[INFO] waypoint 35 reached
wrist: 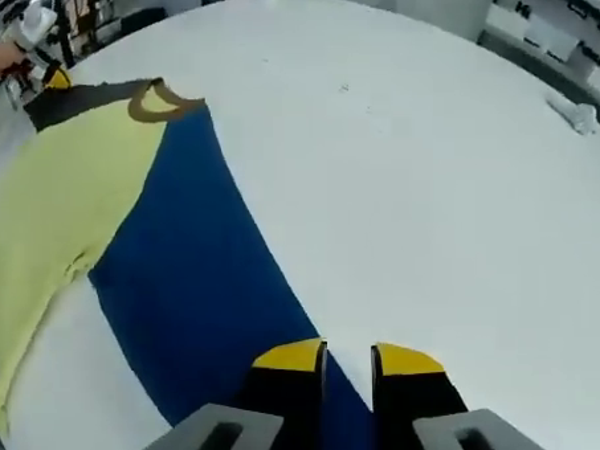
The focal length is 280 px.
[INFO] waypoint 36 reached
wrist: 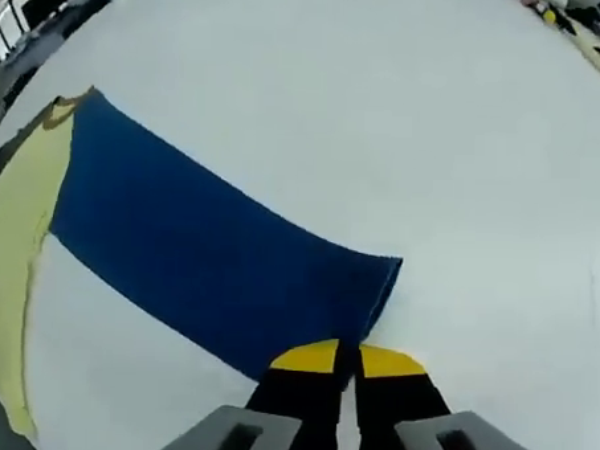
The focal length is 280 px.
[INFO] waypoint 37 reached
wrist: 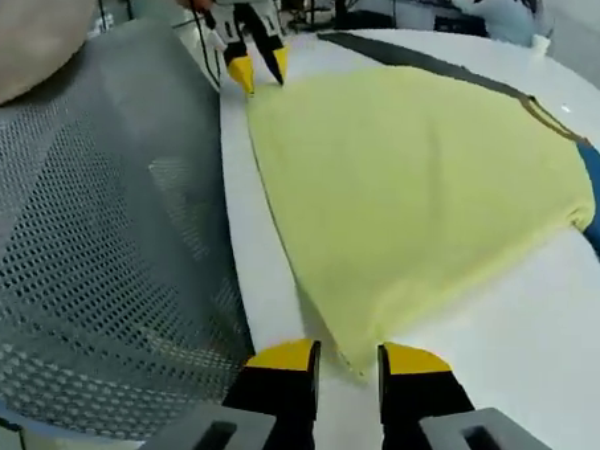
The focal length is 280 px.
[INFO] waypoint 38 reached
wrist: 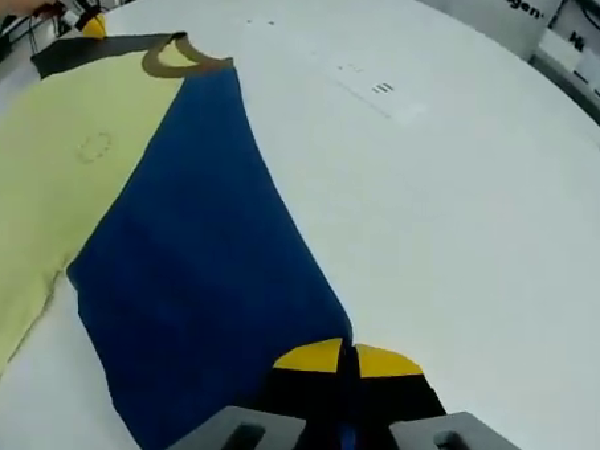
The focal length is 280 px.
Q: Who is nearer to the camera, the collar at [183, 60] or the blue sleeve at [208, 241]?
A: the blue sleeve
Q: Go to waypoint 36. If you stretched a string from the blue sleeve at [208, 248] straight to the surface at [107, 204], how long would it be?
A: 10.5 centimeters
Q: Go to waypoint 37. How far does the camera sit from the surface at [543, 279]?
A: 13.6 centimeters
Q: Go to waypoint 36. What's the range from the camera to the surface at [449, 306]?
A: 14.9 centimeters
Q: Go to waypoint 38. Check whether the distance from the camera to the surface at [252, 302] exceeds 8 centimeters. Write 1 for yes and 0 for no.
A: 1
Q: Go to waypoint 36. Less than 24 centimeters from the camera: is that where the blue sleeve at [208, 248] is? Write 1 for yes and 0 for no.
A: 1
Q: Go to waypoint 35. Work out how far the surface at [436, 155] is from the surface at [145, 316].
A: 29.1 centimeters
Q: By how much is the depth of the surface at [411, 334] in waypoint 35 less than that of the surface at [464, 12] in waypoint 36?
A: 15.1 centimeters
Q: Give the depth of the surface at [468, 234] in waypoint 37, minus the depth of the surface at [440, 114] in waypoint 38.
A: -5.6 centimeters
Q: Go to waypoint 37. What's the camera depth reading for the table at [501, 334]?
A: 12.2 centimeters
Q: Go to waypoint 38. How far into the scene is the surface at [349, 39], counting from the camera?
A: 29.9 centimeters
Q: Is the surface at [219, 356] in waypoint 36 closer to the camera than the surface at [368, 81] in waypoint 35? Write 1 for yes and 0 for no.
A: 1
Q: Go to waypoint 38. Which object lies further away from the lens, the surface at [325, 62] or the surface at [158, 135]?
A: the surface at [325, 62]
